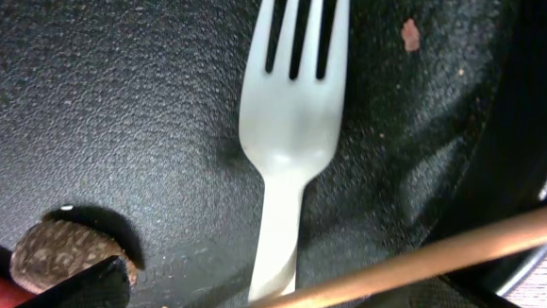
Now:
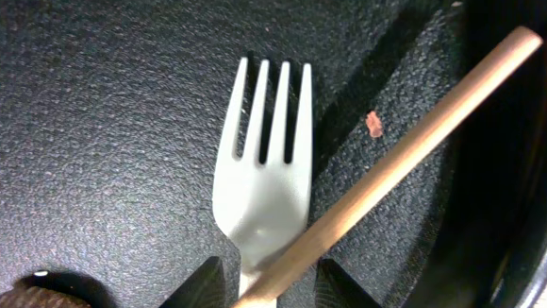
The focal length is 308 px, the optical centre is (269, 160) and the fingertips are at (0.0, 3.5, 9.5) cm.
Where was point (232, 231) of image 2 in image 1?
[254, 156]
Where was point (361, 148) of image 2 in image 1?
[394, 65]
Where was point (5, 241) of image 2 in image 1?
[31, 175]
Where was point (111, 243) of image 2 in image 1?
[132, 176]
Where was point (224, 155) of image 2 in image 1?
[253, 72]
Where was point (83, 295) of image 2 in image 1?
[107, 229]
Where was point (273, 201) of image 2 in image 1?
[304, 120]
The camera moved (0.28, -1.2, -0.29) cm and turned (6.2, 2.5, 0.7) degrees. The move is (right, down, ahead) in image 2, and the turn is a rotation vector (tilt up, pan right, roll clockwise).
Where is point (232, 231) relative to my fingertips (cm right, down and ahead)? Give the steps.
In image 1: (254, 156)
Lens distortion: small
Without the rotation = (254, 156) rotated by (-6.2, -2.5, -0.7) degrees = (241, 190)
Disparity in y = 190 - 231 = -41 px
Pixels from centre = 190 - 160 = 30 px
Depth = (focal length · move down - pixels from centre · move ahead) / disparity = (308 · (-1.2) - 30 · (-0.29)) / (-41) = (-369.6 - (-8.7)) / (-41) = -360.9 / (-41) = 8.8 cm
Right of the camera = (x - centre x) · depth / focal length = (232 - 269) · 8.8 / 308 = -1.1 cm
Down from the camera = (y - centre y) · depth / focal length = (231 - 160) · 8.8 / 308 = 2.0 cm
Offset = (right, down, depth) - fingertips = (-1.1, 2.0, 8.8) - (0.0, 3.5, 9.5) = (-1.1, -1.5, -0.7) cm
Would the fingertips close on that exact spot? maybe
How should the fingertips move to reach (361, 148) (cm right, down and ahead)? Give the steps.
In image 1: (394, 65)
Lens distortion: small
Without the rotation = (394, 65) rotated by (-6.2, -2.5, -0.7) degrees = (375, 100)
Disparity in y = 100 - 148 = -48 px
Pixels from centre = 100 - 160 = -60 px
Depth = (focal length · move down - pixels from centre · move ahead) / disparity = (308 · (-1.2) - (-60) · (-0.29)) / (-48) = (-369.6 - 17.4) / (-48) = -387 / (-48) = 8.1 cm
Right of the camera = (x - centre x) · depth / focal length = (361 - 269) · 8.1 / 308 = 2.4 cm
Down from the camera = (y - centre y) · depth / focal length = (148 - 160) · 8.1 / 308 = -0.3 cm
Offset = (right, down, depth) - fingertips = (2.4, -0.3, 8.1) - (0.0, 3.5, 9.5) = (2.4, -3.8, -1.4) cm
Would the fingertips close on that exact spot? no
